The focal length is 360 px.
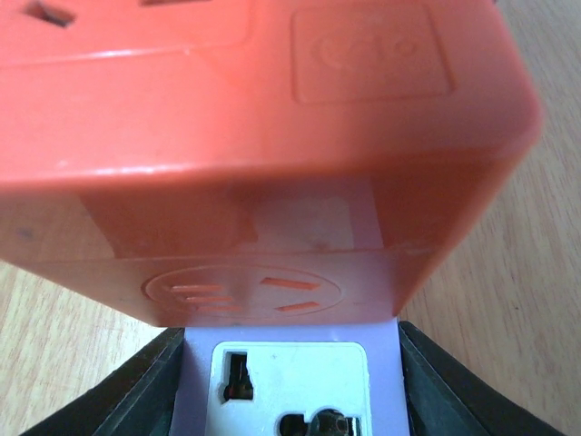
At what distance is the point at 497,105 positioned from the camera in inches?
1.14

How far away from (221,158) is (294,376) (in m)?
0.060

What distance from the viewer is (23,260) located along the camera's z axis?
0.142 feet

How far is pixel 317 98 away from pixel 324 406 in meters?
0.065

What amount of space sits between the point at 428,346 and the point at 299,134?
0.064 meters

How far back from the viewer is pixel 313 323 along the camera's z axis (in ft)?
0.251

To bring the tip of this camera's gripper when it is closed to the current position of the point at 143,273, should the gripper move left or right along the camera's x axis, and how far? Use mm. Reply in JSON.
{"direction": "left", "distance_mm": 20}

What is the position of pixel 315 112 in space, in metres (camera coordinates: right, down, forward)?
(0.002, -0.009, 0.030)

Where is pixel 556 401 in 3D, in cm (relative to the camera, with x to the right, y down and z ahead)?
(7.7, 5.3, 10.2)

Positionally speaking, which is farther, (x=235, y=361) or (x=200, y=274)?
(x=235, y=361)

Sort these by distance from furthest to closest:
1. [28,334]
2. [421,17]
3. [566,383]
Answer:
[28,334]
[566,383]
[421,17]

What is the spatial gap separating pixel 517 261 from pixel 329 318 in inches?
3.45

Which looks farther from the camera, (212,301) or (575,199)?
(575,199)

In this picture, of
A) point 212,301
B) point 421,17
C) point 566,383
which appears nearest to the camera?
point 421,17

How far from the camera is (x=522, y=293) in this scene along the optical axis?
0.117 metres

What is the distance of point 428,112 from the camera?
2.9 centimetres

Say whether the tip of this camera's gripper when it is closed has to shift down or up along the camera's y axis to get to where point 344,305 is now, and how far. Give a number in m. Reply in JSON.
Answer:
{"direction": "up", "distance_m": 0.017}

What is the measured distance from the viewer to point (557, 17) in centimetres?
18.2

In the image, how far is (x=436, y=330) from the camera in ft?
0.376

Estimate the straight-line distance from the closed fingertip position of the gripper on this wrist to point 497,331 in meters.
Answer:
0.068

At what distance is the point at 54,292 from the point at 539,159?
7.79 inches

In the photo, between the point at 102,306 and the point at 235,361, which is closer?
the point at 235,361

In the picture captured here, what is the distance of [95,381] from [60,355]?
0.058 feet

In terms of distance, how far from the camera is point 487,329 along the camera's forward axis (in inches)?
4.45

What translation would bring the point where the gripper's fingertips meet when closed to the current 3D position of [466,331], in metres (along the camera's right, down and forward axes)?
(0.056, 0.003, 0.018)

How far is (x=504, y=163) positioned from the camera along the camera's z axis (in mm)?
29

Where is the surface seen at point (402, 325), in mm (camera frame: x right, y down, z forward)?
(27, 26, 85)
